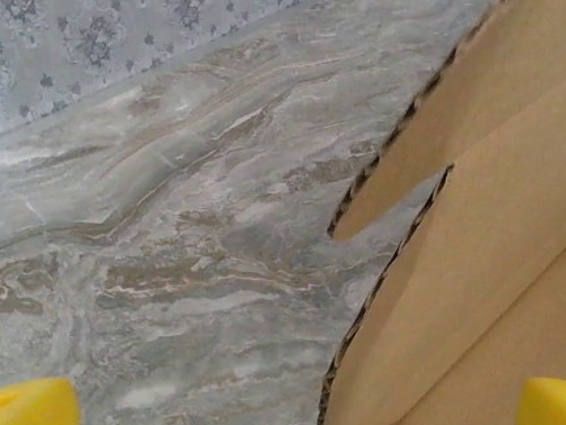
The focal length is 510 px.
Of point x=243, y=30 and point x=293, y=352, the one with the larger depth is point x=243, y=30.
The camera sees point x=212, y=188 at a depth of 40.6cm.
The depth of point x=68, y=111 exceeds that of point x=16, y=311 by 16.1cm.
